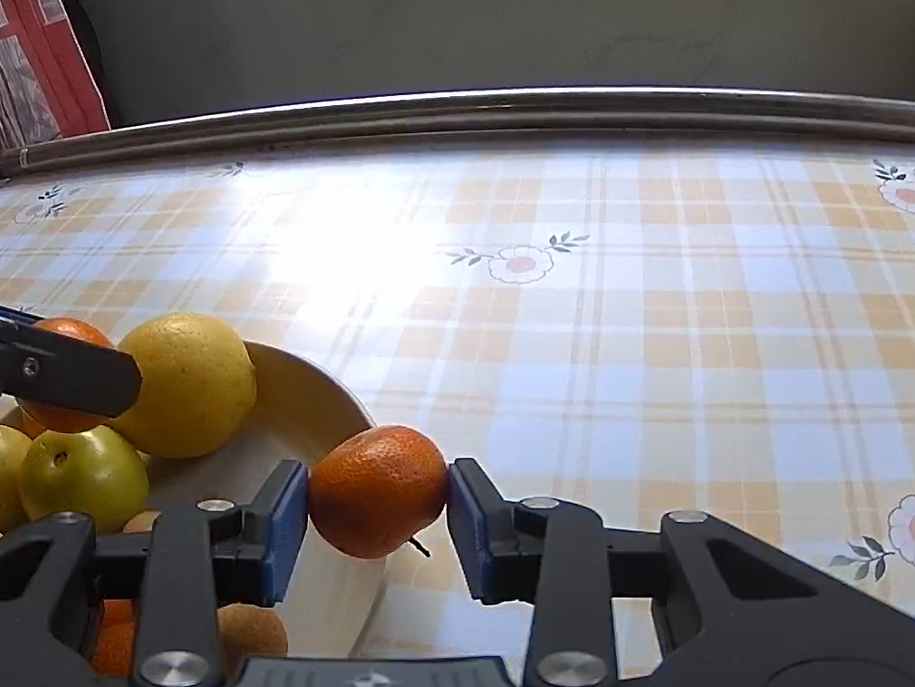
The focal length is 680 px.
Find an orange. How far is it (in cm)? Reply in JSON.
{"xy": [379, 488], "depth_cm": 13.0}
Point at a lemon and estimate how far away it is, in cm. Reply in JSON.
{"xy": [197, 374], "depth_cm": 22.5}
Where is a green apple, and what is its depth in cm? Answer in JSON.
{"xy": [92, 472], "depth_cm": 20.5}
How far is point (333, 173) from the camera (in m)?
0.426
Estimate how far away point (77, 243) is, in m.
0.433
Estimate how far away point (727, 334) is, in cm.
24.6
